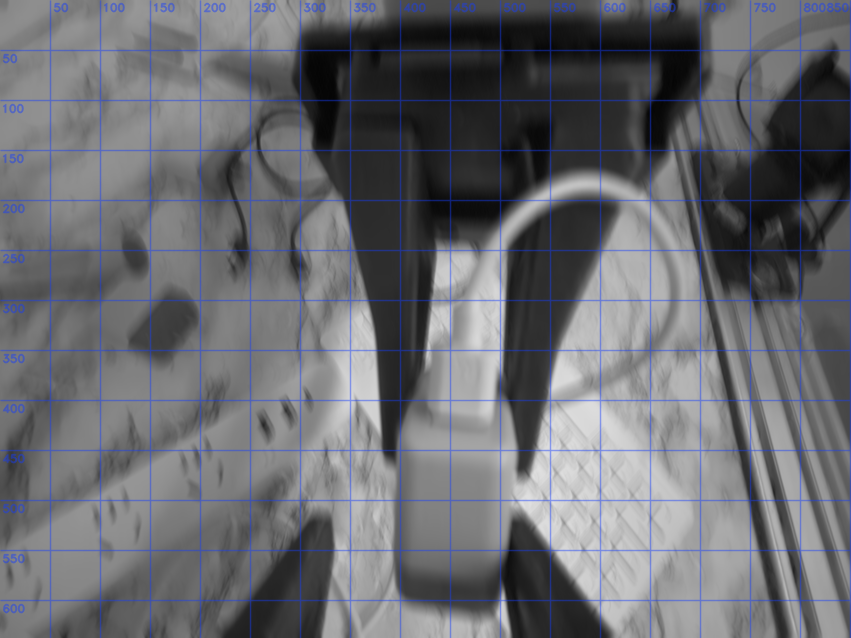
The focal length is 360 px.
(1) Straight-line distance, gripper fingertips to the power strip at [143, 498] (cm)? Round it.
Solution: 16 centimetres away.
